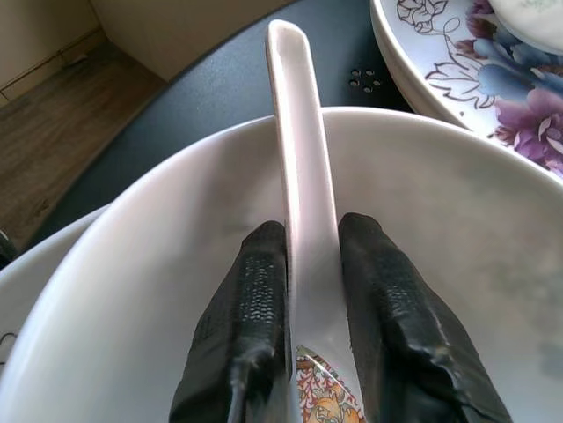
**In terms of distance from the camera, does the white ceramic spoon near (298, 150) exceed the surface at (185, 101)? Answer yes or no.**
No.

**How far does the camera sit from the white bowl near (493, 221)?**
About 4.1 inches.

**What's the depth of the surface at (189, 220) in this frame?**
About 4.2 inches.

